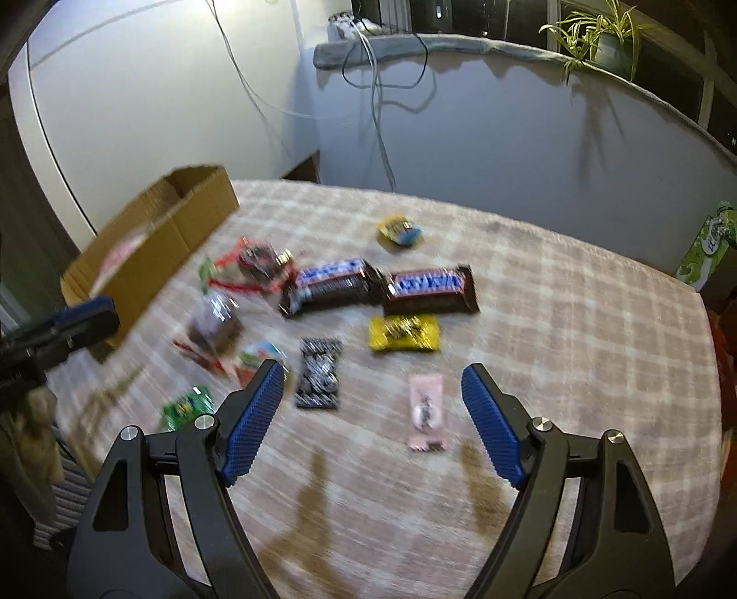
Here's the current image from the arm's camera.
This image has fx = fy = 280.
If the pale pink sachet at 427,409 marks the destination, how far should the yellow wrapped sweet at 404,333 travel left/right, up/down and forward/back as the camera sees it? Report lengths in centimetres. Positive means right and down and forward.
1.2, 4.5, -2.9

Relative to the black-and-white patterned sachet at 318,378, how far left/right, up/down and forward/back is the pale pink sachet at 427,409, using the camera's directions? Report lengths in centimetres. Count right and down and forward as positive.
6.9, 1.7, -1.3

